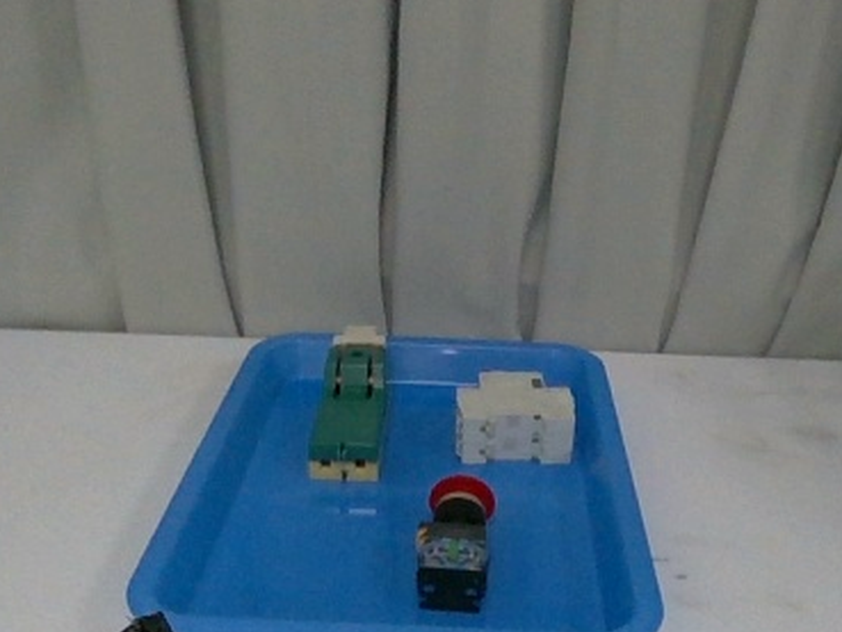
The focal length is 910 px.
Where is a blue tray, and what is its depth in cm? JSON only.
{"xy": [268, 560], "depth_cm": 51.6}
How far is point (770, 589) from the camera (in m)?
0.509
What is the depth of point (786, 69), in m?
0.611
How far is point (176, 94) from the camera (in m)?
0.636
